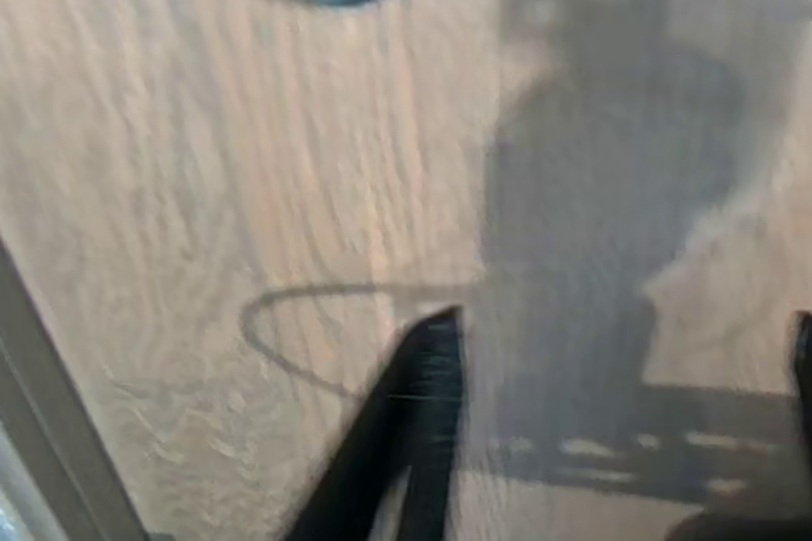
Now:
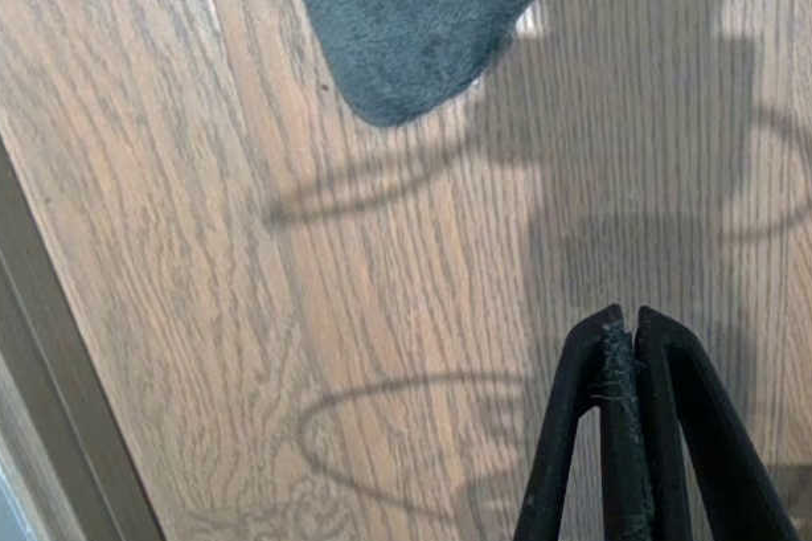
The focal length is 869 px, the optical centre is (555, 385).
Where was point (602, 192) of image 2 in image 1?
[581, 103]
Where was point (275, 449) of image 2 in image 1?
[202, 327]
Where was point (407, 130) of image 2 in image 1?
[366, 12]
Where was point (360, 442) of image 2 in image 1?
[295, 330]
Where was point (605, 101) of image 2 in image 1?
[597, 2]
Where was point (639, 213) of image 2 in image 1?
[619, 130]
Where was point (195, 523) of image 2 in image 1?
[113, 389]
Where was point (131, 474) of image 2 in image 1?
[42, 338]
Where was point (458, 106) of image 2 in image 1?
out of view
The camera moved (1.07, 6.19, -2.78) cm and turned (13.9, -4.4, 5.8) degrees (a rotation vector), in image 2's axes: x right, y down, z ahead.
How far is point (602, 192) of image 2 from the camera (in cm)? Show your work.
In image 1: (581, 103)
Lens distortion: small
With the camera's turn undone = (581, 103) rotated by (-13.9, 4.4, -5.8) degrees = (628, 318)
Disparity in y = 318 - 192 = 126 px
Pixels from centre = 318 - 385 = -67 px
Depth = (focal length · move down - pixels from centre · move ahead) / disparity = (869 · 6.19 - (-67) · (-2.78)) / 126 = (5379.11 - 186.26) / 126 = 5192.85 / 126 = 41.2 cm
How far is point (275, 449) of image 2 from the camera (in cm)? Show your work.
In image 1: (202, 327)
Lens distortion: small
With the camera's turn undone = (202, 327) rotated by (-13.9, 4.4, -5.8) degrees = (279, 571)
Disparity in y = 571 - 449 = 122 px
Pixels from centre = 571 - 385 = 186 px
Depth = (focal length · move down - pixels from centre · move ahead) / disparity = (869 · 6.19 - 186 · (-2.78)) / 122 = (5379.11 - (-517.08)) / 122 = 5896.19 / 122 = 48.3 cm
